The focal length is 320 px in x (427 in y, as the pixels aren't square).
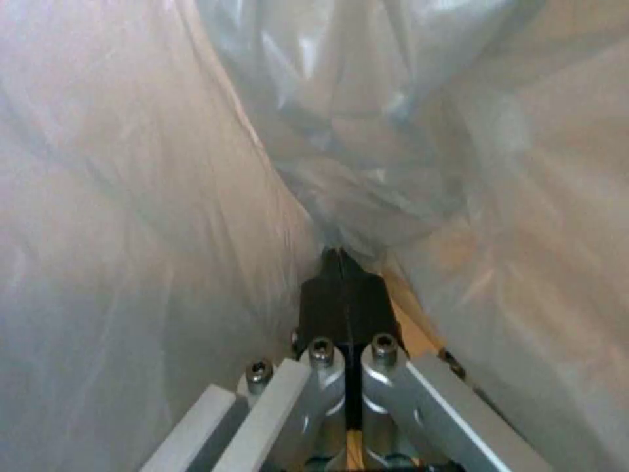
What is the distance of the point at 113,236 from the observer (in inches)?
4.19

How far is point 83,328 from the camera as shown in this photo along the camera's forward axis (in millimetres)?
103
